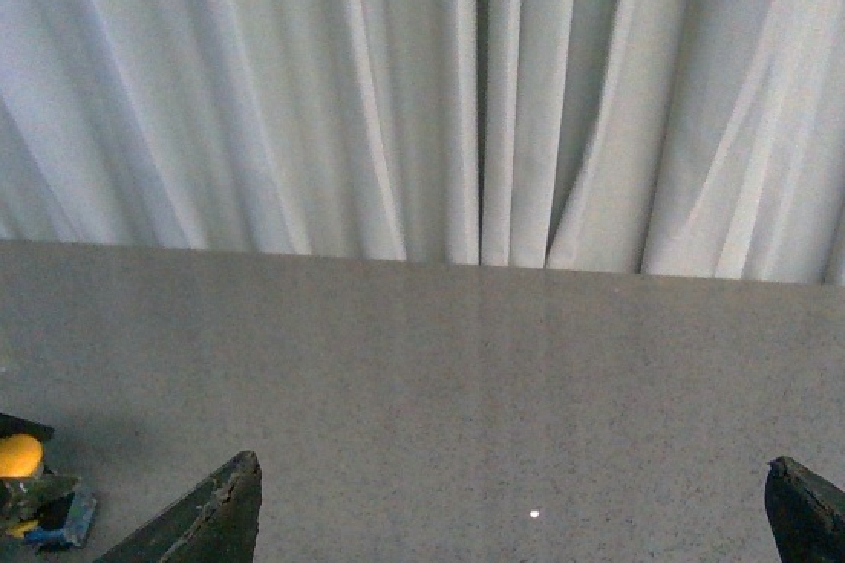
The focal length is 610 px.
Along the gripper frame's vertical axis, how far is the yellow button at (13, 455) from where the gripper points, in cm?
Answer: 15.6 cm down
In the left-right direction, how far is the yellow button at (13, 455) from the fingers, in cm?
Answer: 26.0 cm left
